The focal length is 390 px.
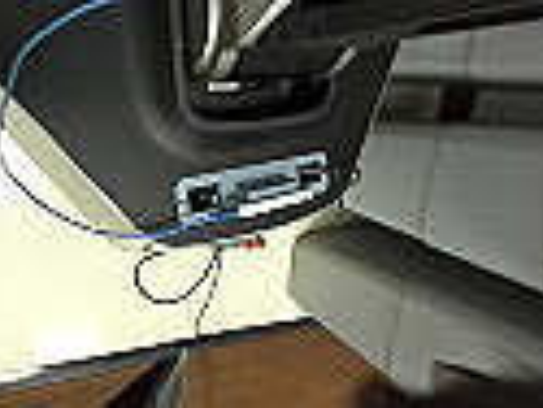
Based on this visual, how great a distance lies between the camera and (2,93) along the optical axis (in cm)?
31.7

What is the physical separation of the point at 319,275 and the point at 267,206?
55.6 centimetres

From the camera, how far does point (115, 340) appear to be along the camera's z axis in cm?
80.8

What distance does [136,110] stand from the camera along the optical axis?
369 mm

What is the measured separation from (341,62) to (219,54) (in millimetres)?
159

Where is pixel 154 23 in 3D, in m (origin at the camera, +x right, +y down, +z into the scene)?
(-0.106, -0.163, 0.349)

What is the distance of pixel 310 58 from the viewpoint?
0.407 meters

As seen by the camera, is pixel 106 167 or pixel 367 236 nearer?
pixel 106 167

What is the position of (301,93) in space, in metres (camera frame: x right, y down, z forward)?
(0.038, -0.143, 0.512)

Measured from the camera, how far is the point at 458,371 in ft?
0.378

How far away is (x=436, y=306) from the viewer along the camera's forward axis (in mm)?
742

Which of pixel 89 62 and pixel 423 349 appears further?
pixel 423 349

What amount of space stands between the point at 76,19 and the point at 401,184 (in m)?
0.633

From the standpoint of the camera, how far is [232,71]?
1.185ft

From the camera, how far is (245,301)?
987 millimetres

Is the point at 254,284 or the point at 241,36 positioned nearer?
the point at 241,36

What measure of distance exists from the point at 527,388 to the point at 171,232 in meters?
0.343

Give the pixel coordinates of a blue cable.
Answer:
(2, 123)
